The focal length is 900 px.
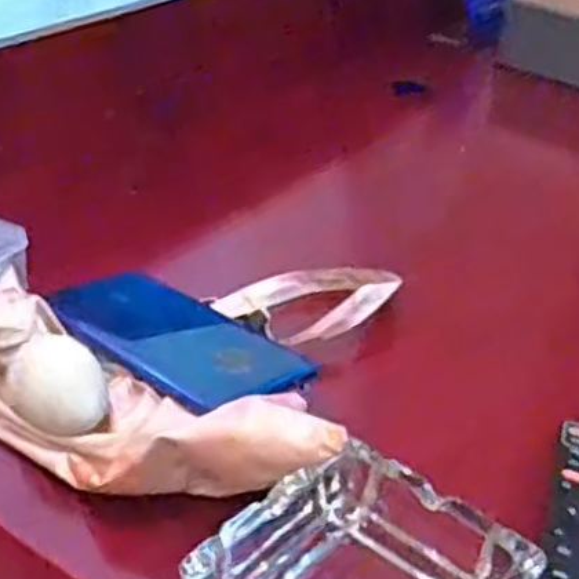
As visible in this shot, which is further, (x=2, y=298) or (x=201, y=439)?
(x=2, y=298)

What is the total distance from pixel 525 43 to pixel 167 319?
624 mm

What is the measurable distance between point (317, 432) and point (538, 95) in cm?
72.0

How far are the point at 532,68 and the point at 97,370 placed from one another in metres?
0.707

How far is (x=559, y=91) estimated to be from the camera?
982mm

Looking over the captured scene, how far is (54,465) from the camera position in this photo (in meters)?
0.404

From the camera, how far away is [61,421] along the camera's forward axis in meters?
0.398

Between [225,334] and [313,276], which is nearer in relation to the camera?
[225,334]

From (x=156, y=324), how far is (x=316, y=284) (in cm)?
11.5

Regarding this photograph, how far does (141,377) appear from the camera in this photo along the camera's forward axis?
17.52 inches

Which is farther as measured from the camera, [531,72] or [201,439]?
[531,72]

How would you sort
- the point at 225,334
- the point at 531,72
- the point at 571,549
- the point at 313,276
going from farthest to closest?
1. the point at 531,72
2. the point at 313,276
3. the point at 225,334
4. the point at 571,549

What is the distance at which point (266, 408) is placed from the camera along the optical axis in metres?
0.368

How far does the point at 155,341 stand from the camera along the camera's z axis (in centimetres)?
45.4

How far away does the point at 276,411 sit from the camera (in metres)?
0.367

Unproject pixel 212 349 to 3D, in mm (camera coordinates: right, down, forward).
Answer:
(-38, 30, 454)

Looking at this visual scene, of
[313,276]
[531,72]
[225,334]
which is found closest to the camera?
[225,334]

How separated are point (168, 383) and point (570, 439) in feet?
0.642

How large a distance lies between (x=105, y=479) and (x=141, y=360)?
0.080 metres

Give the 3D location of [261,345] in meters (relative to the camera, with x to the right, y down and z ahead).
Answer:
(-0.014, 0.029, 0.464)

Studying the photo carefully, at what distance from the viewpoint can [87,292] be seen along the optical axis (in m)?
0.516

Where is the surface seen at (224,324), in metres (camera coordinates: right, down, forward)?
(-0.035, 0.019, 0.484)

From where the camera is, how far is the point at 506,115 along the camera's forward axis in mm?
988
